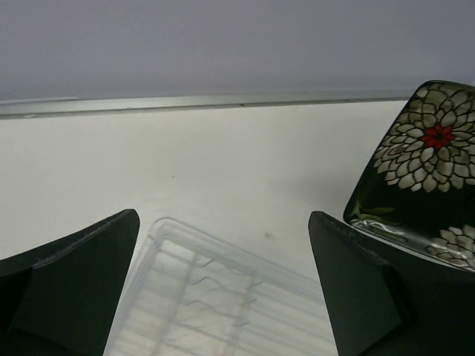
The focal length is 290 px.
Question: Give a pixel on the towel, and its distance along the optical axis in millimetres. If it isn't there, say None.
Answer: None

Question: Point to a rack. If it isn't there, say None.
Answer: 215,297

